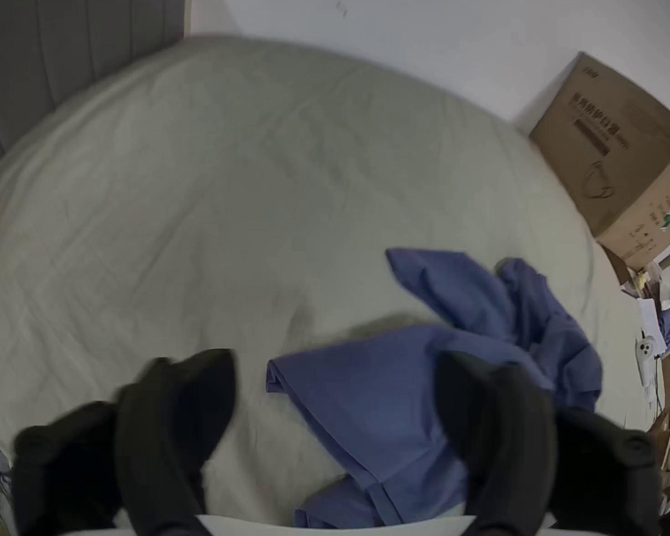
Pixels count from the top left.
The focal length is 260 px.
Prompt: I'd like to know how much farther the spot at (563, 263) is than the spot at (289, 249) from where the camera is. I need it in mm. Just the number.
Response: 131

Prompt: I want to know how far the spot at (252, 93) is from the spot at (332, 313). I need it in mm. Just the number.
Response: 429

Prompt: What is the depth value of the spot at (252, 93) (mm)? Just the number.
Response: 395

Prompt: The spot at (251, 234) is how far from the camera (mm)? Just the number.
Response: 248

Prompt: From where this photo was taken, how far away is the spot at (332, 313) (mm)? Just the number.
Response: 229

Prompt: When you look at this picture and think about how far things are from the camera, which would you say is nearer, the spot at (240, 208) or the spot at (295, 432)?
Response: spot at (295, 432)

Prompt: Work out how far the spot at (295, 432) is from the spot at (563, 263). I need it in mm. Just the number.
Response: 535

